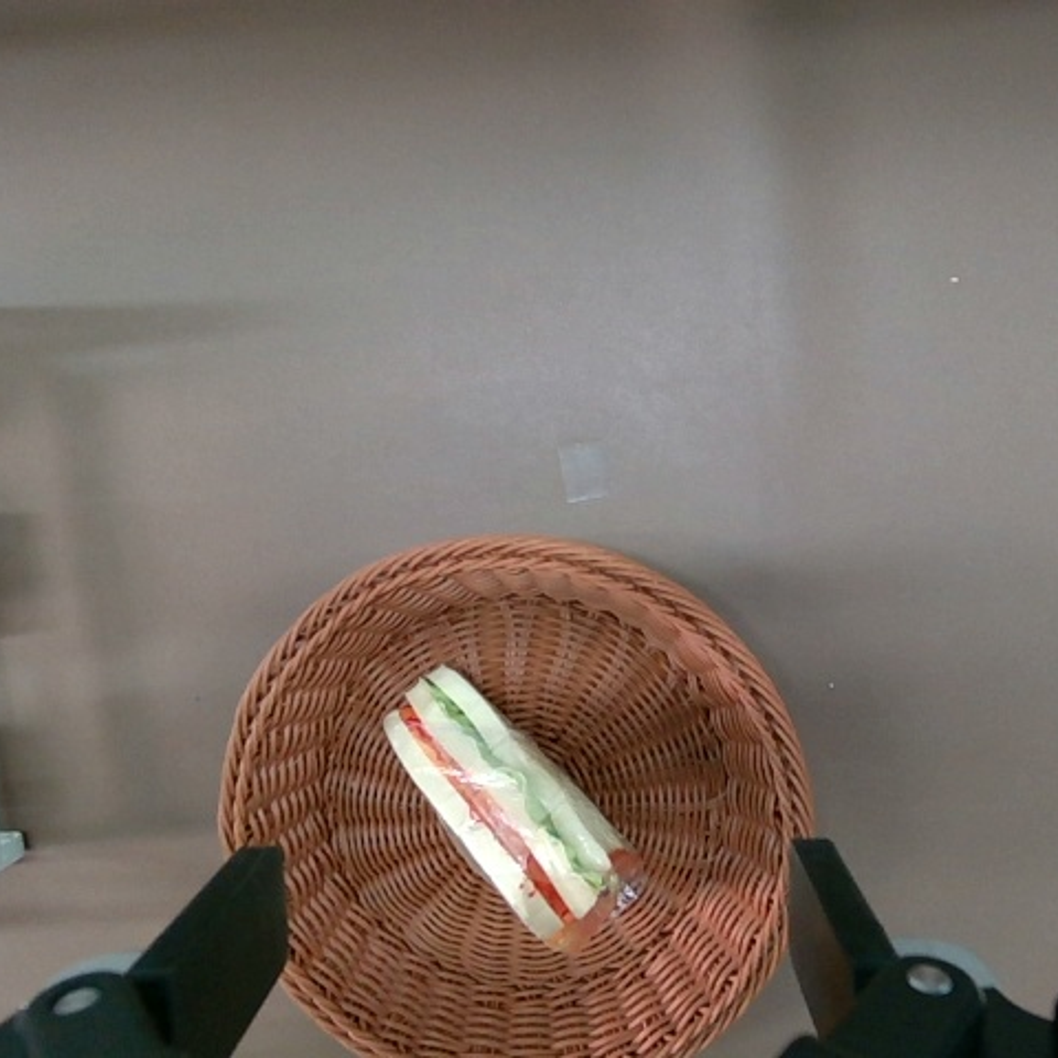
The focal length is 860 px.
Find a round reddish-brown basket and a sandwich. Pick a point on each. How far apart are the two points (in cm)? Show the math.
Round reddish-brown basket: at (699, 662), depth ≈ 43.2 cm
Sandwich: at (512, 805), depth ≈ 38.3 cm
Difference across the image ≈ 10.7 cm
Depth difference = 43.2 − 38.3 = 4.9 cm
Total distance = √(difference across the image² + depth difference²) = √(10.7² + 4.9²) = 11.8 cm
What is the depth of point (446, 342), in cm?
46.2
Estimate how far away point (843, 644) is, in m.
0.464
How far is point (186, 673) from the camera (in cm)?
48.7
